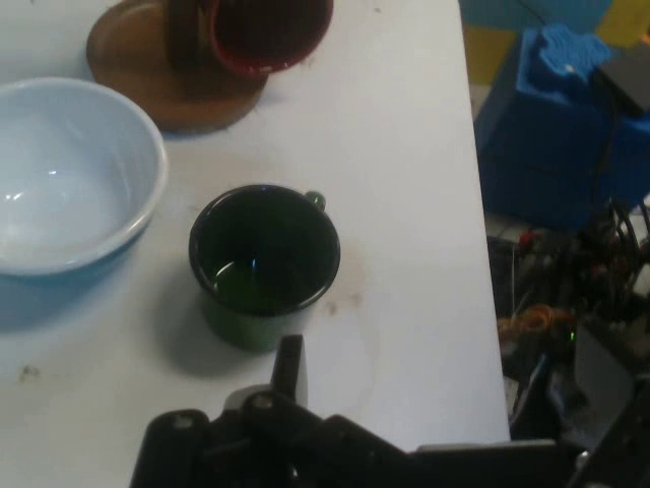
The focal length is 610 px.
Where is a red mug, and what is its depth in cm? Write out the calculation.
Position in the image: (258, 38)
Edge pixels: (207, 38), (322, 38)
Apparent size = 322 - 207 = 115 px
Actual size ≈ 9.2 cm
Distance = focal length * actual size / apparent size = 610 * 9.2 / 115 = 48.8 cm
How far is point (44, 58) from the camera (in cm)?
50.8
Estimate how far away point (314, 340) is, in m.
0.425
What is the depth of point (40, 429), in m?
0.365
